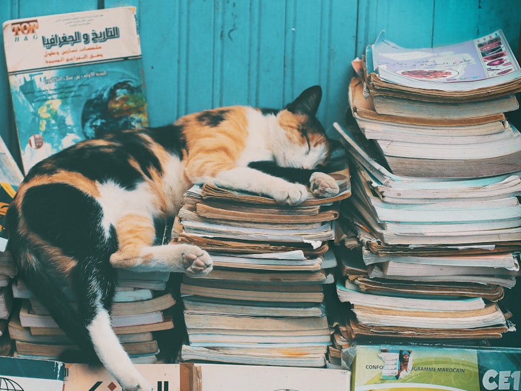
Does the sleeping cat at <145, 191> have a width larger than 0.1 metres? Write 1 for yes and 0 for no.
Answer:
1
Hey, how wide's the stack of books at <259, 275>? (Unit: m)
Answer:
The stack of books at <259, 275> measures 0.214 metres across.
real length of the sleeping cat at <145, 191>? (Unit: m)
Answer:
Physically, the sleeping cat at <145, 191> is about 0.461 metres in length.
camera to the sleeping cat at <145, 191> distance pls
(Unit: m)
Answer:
The sleeping cat at <145, 191> appears at a camera distance of 1.023 metres.
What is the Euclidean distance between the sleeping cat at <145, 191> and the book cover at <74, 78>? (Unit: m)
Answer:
Straight-line distance, the sleeping cat at <145, 191> to the book cover at <74, 78>: 0.212 metres.
